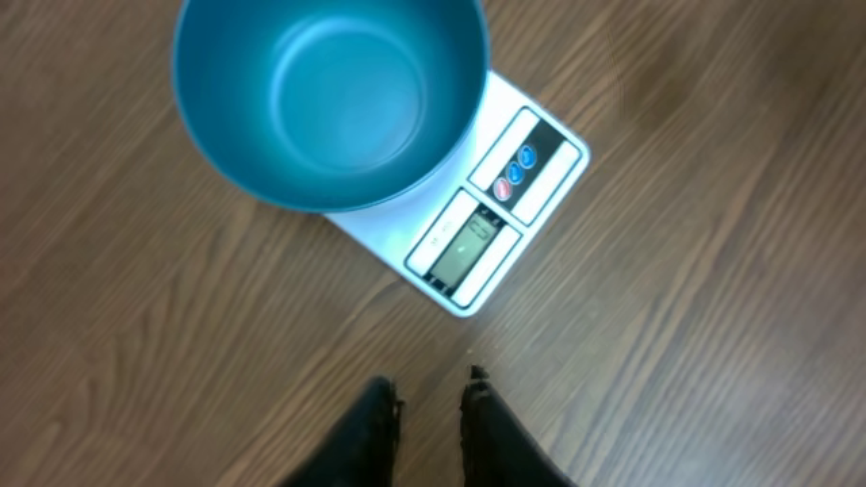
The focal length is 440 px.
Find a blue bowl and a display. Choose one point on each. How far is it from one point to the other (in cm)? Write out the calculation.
Blue bowl: at (329, 87), depth ≈ 29.3 cm
Display: at (474, 238), depth ≈ 30.5 cm
Offset in the image plane ≈ 14.1 cm
Depth offset = 30.5 − 29.3 = 1.2 cm
Total distance = √(offset in the image plane² + depth offset²) = √(14.1² + 1.2²) = 14.2 cm
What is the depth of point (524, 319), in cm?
31.9
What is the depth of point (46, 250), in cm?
32.8
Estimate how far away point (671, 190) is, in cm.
32.4
